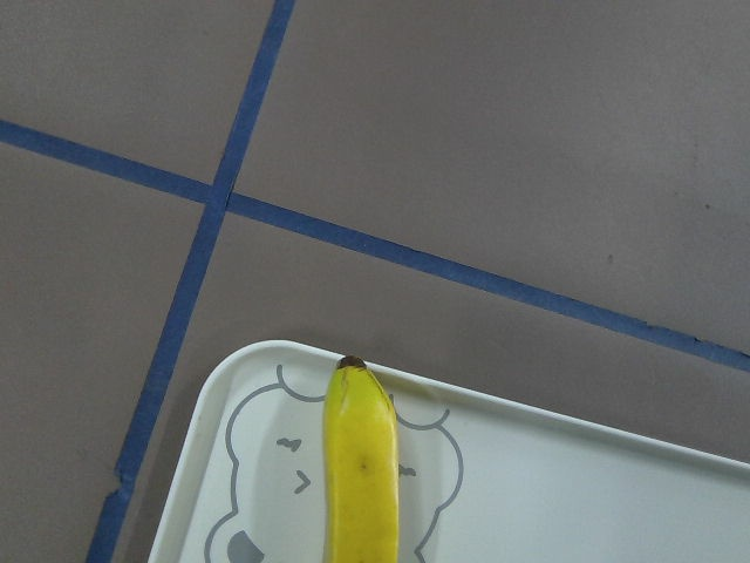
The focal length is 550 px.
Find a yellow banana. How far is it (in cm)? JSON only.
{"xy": [360, 440], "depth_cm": 21.8}
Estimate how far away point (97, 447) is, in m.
0.237
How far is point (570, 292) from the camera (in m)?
0.289
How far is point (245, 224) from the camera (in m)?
0.262
